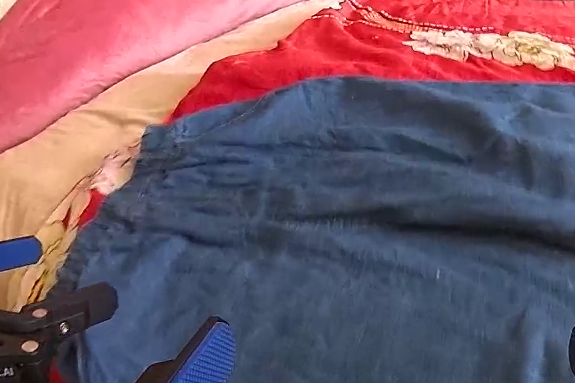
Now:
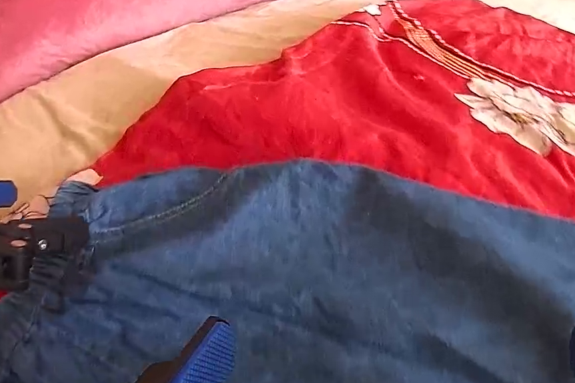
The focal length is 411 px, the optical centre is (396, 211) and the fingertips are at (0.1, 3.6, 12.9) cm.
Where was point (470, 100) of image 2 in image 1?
[411, 43]
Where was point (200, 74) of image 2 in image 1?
[226, 58]
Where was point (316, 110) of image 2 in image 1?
[311, 60]
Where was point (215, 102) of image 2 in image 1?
[243, 68]
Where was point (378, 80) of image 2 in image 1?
[348, 42]
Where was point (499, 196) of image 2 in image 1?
[432, 79]
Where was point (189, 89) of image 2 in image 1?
[223, 66]
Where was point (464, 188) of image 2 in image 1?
[408, 78]
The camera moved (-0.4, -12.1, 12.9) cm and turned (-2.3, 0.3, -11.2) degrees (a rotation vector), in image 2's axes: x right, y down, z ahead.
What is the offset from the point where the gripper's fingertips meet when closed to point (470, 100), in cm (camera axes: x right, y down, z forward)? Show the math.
Same point in image 1: (411, 43)
Lens distortion: too large to triangulate
Depth by eye ≈ 32.1 cm
Right of the camera ≈ 5.9 cm
Down from the camera ≈ -8.9 cm
Offset = (right, down, depth) - fingertips = (5.9, -8.9, 32.1) - (0.1, 3.6, 12.9) = (5.8, -12.5, 19.2) cm
Between the fingers? no
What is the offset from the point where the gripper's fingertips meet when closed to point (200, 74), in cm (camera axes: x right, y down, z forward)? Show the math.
Same point in image 1: (226, 58)
Lens distortion: too large to triangulate
Depth by eye ≈ 28.1 cm
Right of the camera ≈ -15.3 cm
Down from the camera ≈ -10.7 cm
Offset = (right, down, depth) - fingertips = (-15.3, -10.7, 28.1) - (0.1, 3.6, 12.9) = (-15.4, -14.3, 15.2) cm
Between the fingers? no
